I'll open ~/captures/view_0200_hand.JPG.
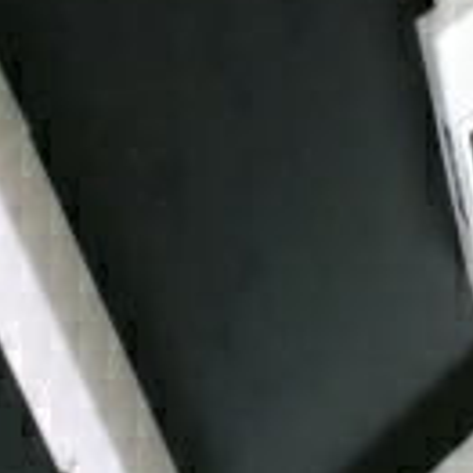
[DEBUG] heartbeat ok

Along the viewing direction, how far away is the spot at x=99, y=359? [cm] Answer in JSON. {"result_cm": 21.8}
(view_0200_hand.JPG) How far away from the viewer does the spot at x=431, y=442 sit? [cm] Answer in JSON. {"result_cm": 22.5}
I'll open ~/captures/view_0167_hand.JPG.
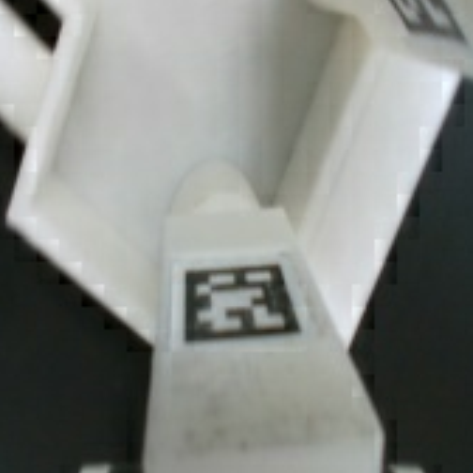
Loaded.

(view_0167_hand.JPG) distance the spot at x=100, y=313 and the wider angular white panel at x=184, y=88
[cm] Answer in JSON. {"result_cm": 5.0}
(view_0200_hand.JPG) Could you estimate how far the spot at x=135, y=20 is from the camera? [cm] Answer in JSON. {"result_cm": 21.3}
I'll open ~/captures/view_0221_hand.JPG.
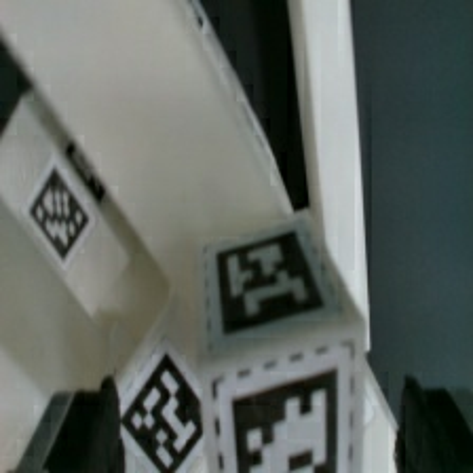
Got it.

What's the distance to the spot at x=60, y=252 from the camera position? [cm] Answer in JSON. {"result_cm": 15.3}
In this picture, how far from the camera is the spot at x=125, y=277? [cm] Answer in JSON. {"result_cm": 15.7}
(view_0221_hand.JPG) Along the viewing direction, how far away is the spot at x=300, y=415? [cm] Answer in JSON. {"result_cm": 6.3}
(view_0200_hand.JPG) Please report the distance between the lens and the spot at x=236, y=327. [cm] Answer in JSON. {"result_cm": 22.7}
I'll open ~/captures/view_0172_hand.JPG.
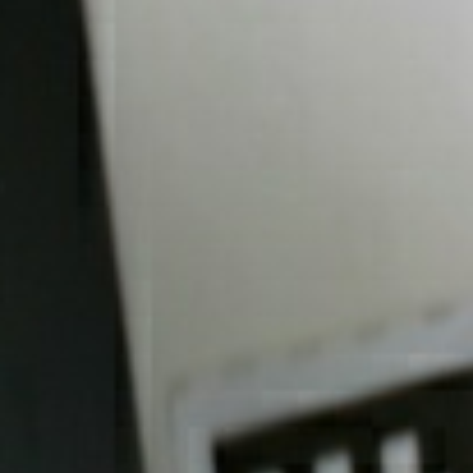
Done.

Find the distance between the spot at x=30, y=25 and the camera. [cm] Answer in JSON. {"result_cm": 17.0}
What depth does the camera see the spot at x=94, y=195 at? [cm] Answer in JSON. {"result_cm": 17.6}
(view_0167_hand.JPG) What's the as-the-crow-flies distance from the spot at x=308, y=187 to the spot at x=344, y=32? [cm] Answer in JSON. {"result_cm": 3.1}
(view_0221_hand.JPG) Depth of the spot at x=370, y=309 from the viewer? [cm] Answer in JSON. {"result_cm": 21.6}
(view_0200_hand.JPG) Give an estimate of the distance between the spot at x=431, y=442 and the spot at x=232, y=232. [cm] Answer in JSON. {"result_cm": 9.3}
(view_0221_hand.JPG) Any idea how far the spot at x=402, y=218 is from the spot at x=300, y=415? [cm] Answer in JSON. {"result_cm": 16.7}
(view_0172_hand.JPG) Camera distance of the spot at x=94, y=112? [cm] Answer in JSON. {"result_cm": 17.3}
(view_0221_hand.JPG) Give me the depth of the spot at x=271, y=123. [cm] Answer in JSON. {"result_cm": 18.3}
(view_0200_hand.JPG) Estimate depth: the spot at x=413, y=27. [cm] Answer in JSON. {"result_cm": 20.0}
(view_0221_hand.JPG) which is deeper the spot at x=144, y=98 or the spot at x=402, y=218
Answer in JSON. {"result": "spot at x=402, y=218"}
